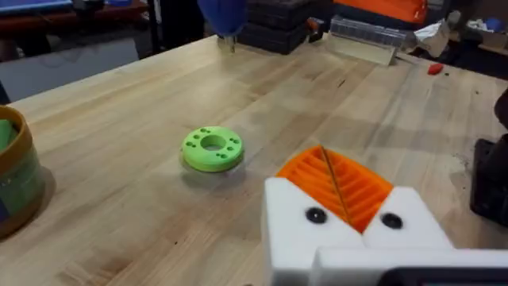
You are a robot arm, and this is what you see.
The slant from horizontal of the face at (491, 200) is 7°.
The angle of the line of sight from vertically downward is 53°.
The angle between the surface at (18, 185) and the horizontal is 85°.
